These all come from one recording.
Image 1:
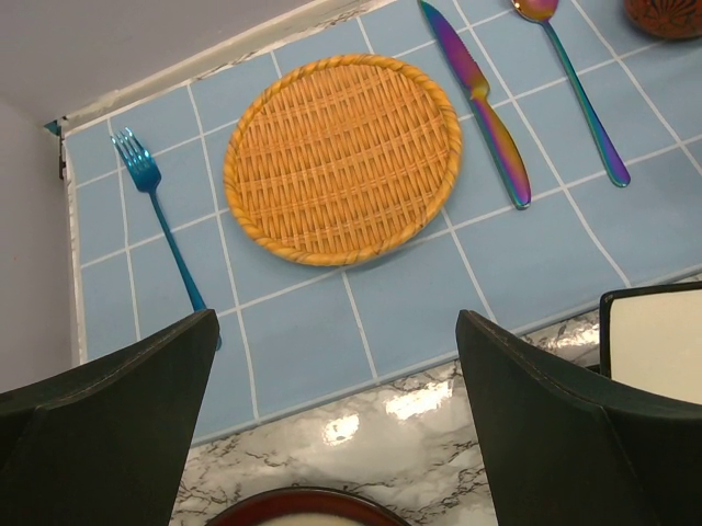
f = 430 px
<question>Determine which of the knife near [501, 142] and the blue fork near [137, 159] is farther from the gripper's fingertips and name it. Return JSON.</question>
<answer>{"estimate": "blue fork"}</answer>
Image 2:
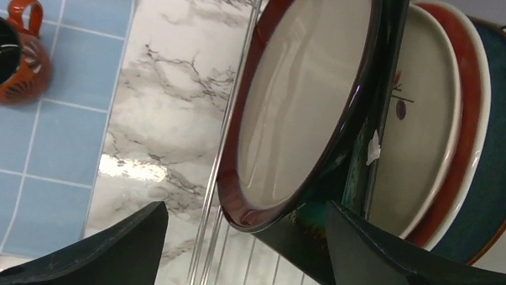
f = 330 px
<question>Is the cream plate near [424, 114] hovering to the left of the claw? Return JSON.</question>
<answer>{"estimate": false}</answer>
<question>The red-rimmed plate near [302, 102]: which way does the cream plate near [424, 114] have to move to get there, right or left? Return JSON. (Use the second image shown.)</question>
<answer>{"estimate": "left"}</answer>
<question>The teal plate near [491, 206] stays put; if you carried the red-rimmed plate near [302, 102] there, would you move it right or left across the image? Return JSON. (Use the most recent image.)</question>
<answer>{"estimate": "right"}</answer>
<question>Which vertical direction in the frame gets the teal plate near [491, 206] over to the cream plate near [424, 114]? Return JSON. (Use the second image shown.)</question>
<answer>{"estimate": "up"}</answer>
